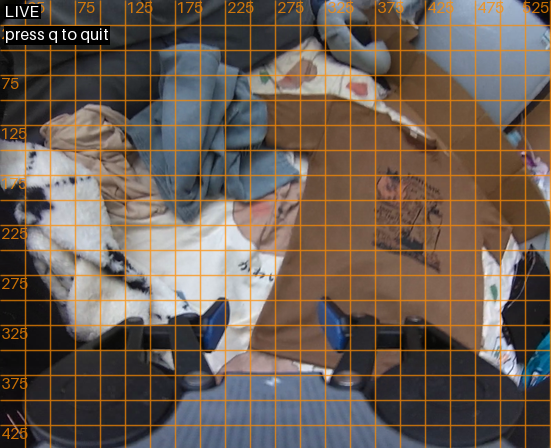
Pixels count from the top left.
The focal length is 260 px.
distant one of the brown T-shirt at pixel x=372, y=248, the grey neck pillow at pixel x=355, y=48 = grey neck pillow
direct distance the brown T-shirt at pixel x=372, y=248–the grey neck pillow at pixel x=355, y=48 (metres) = 0.578
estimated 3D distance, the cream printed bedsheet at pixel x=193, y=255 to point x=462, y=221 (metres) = 0.699
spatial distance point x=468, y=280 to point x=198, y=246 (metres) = 0.646
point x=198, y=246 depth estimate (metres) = 0.414
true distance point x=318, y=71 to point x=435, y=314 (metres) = 0.701
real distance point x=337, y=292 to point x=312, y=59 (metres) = 0.645
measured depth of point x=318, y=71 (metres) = 0.605
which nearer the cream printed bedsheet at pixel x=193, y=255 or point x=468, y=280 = cream printed bedsheet at pixel x=193, y=255
